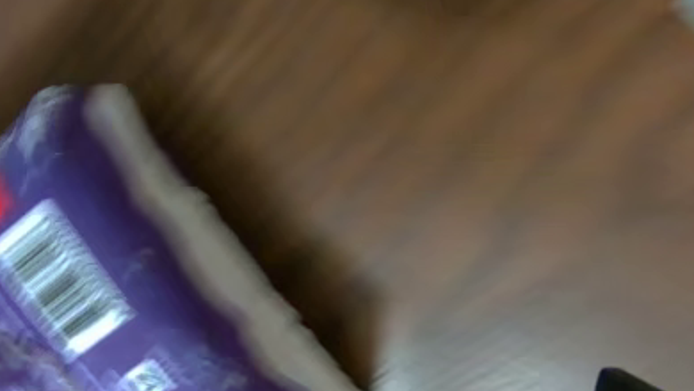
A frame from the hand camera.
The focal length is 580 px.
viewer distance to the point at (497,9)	15.4 cm
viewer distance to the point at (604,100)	15.7 cm
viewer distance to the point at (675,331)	16.8 cm
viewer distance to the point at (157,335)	13.5 cm
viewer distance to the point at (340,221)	17.0 cm
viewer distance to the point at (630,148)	15.9 cm
